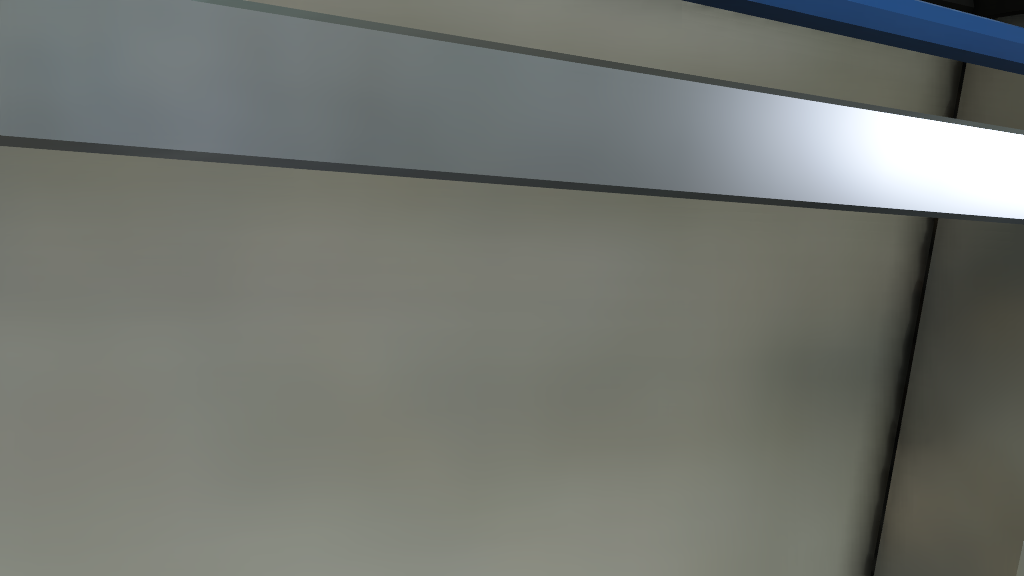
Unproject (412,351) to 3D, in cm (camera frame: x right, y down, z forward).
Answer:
(-6.7, 4.2, 52.2)

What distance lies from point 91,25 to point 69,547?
349mm

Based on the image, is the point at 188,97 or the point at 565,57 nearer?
the point at 188,97

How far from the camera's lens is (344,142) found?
25.8cm

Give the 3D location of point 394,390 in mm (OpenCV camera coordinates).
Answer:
(-79, 68, 522)

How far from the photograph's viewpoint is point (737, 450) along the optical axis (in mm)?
672

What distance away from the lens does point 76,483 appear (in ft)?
1.464

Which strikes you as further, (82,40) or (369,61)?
(369,61)

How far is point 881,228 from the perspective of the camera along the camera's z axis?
2.293 feet

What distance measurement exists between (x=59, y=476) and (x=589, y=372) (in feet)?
1.147

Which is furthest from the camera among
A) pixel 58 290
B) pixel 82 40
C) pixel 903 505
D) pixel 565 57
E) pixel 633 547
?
pixel 903 505

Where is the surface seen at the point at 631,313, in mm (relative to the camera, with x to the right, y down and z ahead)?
(91, 19, 595)

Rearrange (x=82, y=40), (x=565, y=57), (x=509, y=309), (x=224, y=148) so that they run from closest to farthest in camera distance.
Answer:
1. (x=82, y=40)
2. (x=224, y=148)
3. (x=565, y=57)
4. (x=509, y=309)

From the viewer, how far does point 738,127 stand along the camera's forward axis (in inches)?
12.96

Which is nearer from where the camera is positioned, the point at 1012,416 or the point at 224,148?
the point at 224,148

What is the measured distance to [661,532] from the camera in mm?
651

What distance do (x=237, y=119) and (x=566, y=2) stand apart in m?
0.336

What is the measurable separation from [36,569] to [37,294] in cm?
16.0

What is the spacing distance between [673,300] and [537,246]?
131 millimetres

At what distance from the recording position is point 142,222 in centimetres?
43.6

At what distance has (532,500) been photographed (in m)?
0.588

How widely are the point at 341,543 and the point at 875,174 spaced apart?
39.7 centimetres

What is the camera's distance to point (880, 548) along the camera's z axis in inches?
30.03
